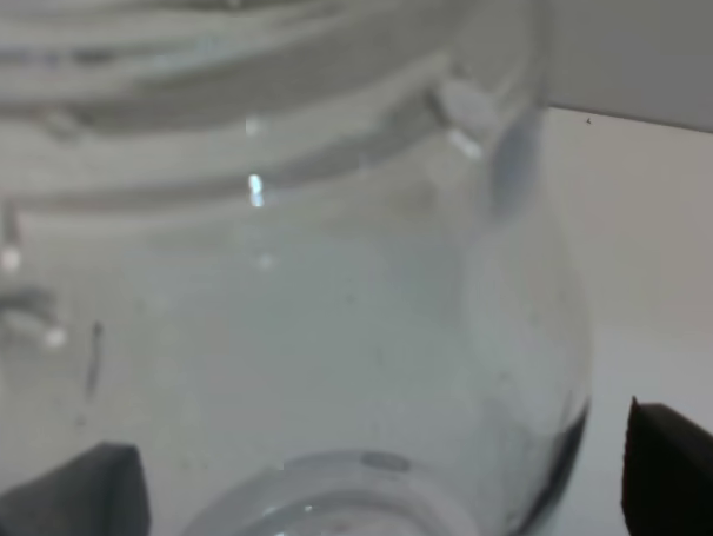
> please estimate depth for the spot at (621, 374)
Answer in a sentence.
The photo places the spot at (621, 374) at a depth of 19.5 cm.
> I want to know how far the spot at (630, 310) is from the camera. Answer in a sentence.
The distance between the camera and the spot at (630, 310) comes out to 20.9 cm.
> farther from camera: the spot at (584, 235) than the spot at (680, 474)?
Yes
